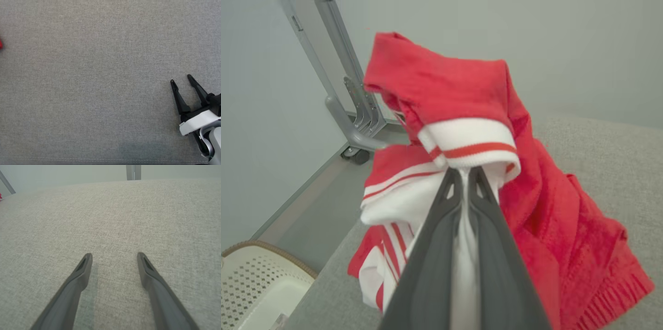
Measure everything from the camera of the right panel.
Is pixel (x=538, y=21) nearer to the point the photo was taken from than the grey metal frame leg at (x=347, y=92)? yes
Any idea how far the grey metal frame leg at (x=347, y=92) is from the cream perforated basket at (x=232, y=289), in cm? 61.3cm
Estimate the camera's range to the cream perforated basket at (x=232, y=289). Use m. 0.476m
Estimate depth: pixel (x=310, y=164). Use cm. 67.1cm
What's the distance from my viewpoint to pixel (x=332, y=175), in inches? 32.3in
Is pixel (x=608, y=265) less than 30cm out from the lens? yes
